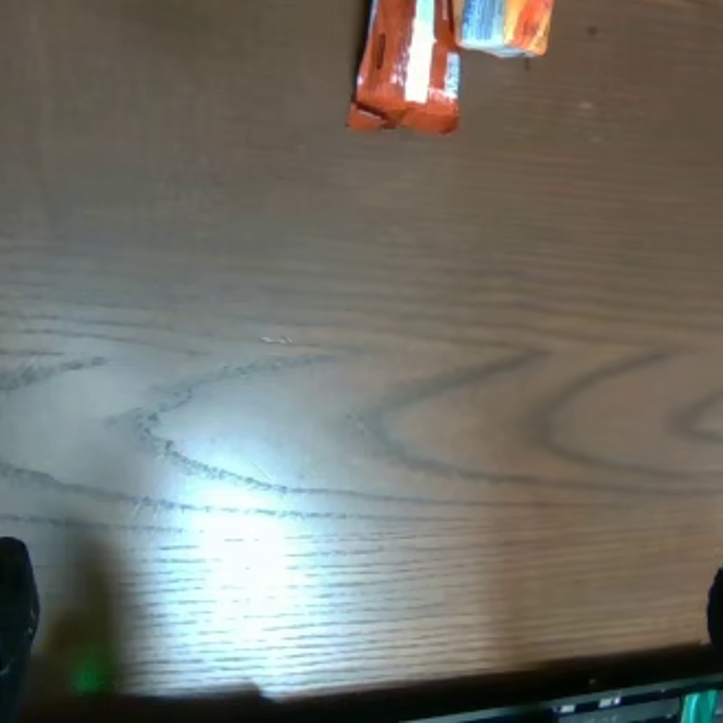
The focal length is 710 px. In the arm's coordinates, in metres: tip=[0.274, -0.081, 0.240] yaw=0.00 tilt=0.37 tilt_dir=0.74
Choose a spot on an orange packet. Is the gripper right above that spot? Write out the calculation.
Orange packet: at (410, 64)
Spot straight below the gripper: (216, 291)
Gap right in the image ≈ 0.083 m
Gap up in the image ≈ 0.102 m
Image right, in the arm's axes = (cos(yaw), sin(yaw)) = (cos(0.00), sin(0.00)) = (1.000, 0.000)
Image up, in the arm's axes = (-sin(yaw), cos(yaw)) = (0.000, 1.000)
Move = gap right · image right + gap up · image up = 0.083 · (1.000, 0.000) + 0.102 · (0.000, 1.000) = (0.083, 0.102) m
Goal = tip + move = (0.274, -0.081) + (0.083, 0.102) = (0.357, 0.021) m
Length of the move = √(0.083² + 0.102²) = 0.132 m
Lined up (within 0.02 m)? 0.132 ≥ 0.02, so no
